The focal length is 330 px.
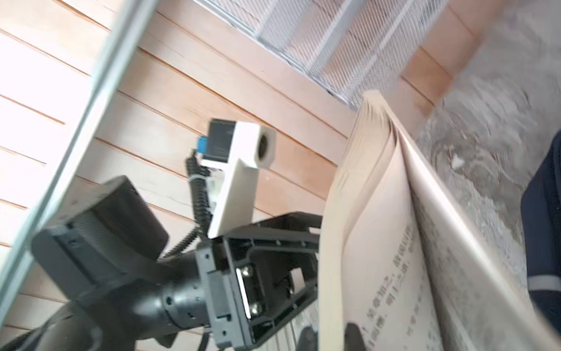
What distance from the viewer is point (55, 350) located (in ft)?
0.779

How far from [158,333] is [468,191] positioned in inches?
14.43

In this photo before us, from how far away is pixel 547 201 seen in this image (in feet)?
0.856

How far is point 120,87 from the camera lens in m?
0.468

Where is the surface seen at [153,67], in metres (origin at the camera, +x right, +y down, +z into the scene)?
(-0.168, -0.138, 0.464)

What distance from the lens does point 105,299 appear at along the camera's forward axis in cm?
25.3

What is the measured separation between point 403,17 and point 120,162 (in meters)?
0.435

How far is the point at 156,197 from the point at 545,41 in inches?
23.31

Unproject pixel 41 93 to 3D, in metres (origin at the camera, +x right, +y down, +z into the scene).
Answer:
(-0.299, -0.100, 0.457)

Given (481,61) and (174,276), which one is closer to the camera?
(174,276)

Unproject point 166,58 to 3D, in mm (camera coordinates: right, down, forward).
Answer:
(-151, -150, 462)

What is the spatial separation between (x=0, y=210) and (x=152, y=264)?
0.396m

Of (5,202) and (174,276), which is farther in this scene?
(5,202)

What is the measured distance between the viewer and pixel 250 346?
7.58 inches

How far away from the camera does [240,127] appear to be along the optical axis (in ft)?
0.774

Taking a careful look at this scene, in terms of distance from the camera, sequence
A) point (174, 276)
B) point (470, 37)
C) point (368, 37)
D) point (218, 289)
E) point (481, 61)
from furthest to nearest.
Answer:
point (470, 37)
point (481, 61)
point (368, 37)
point (174, 276)
point (218, 289)

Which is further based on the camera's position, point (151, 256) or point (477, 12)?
point (477, 12)

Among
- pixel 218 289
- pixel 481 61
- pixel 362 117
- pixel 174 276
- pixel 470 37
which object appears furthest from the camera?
pixel 470 37

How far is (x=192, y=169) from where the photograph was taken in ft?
0.834

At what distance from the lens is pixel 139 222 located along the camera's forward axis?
0.804 ft

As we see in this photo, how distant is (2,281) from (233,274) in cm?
48.8

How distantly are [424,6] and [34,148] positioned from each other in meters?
0.539

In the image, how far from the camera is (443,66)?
1.698 feet
